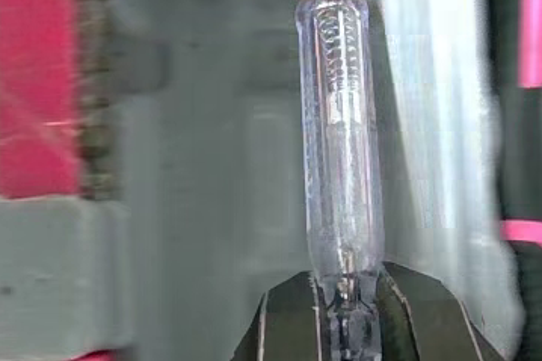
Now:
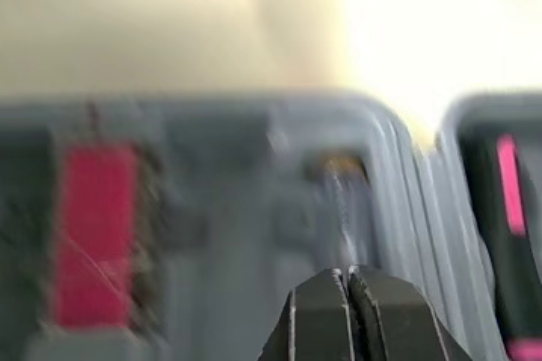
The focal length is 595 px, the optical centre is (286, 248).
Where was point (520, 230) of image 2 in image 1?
[539, 86]
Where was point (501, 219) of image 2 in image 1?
[520, 70]
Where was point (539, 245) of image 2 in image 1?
out of view
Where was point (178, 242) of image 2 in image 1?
[134, 83]
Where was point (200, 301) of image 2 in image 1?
[161, 156]
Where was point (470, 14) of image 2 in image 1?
out of view
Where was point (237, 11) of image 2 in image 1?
out of view
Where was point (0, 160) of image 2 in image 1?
out of view
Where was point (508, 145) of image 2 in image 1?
out of view
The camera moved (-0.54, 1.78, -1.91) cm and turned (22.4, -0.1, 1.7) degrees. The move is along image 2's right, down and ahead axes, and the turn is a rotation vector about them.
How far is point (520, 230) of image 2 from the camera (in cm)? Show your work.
Match in image 1: (539, 86)
Lens distortion: small
Without the rotation = (539, 86) rotated by (-22.4, 0.1, -1.7) degrees = (531, 316)
Parallax in y = 316 − 230 = 86 px
Pixels from centre = 316 − 248 = 68 px
Depth = (focal length × move down − pixels from centre × move ahead) / parallax = (595 × 1.78 − 68 × (-1.91)) / 86 = (1059.1 − (-129.88)) / 86 = 1188.98 / 86 = 13.8 cm
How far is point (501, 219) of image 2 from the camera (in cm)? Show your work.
Match in image 1: (520, 70)
Lens distortion: small
Without the rotation = (520, 70) rotated by (-22.4, 0.1, -1.7) degrees = (510, 301)
Parallax in y = 301 − 219 = 82 px
Pixels from centre = 301 − 248 = 53 px
Depth = (focal length × move down − pixels from centre × move ahead) / parallax = (595 × 1.78 − 53 × (-1.91)) / 82 = (1059.1 − (-101.23)) / 82 = 1160.33 / 82 = 14.2 cm
